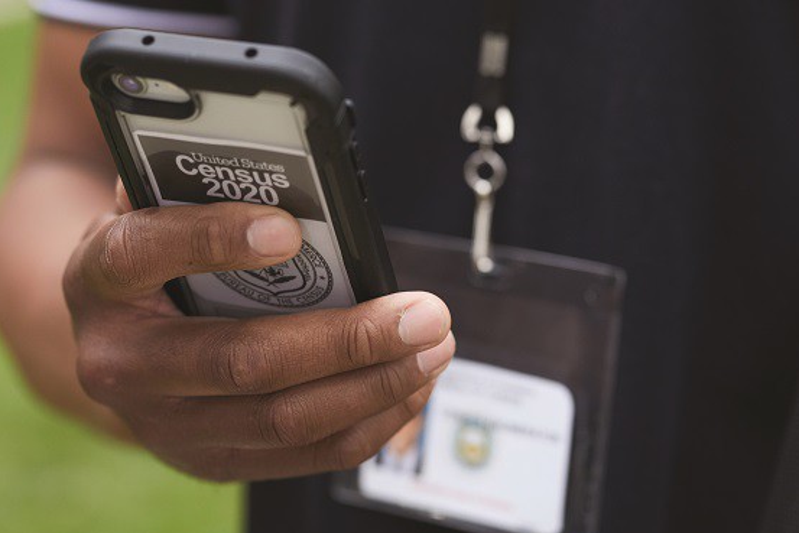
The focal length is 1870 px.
How long would a straight line from point 431,480 to the metal lanyard clip at 484,175 be? Tell me briefly.
Answer:
Between point 431,480 and the metal lanyard clip at 484,175, the distance is 116mm.
At what distance from the camera does the smartphone appear? Tell me briefly.
Answer:
The smartphone has a depth from the camera of 538mm.
What's the spatial distance between point 478,15 and point 486,418? Tell me briefly.
Answer:
The real-world distance between point 478,15 and point 486,418 is approximately 147mm.
